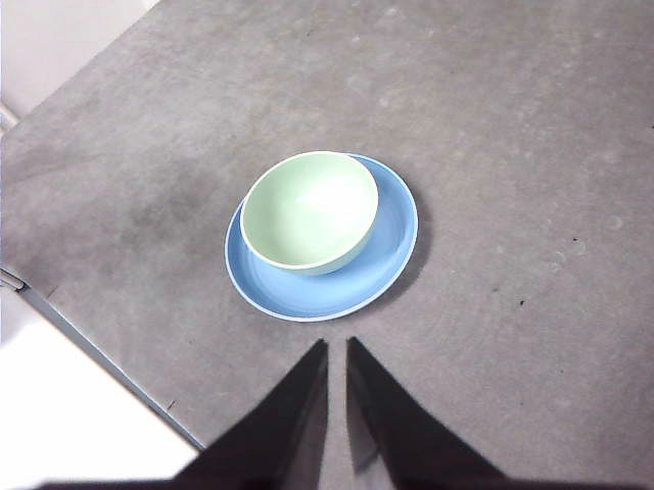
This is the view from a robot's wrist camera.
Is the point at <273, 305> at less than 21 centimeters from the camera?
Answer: no
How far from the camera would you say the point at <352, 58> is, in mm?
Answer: approx. 624 millimeters
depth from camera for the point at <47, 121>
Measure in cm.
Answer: approx. 70.3 centimeters
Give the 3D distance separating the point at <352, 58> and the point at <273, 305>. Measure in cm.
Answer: approx. 36.9 centimeters
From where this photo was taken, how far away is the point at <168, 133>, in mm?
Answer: approx. 629 millimeters
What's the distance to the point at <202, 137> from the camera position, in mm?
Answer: approx. 609 millimeters
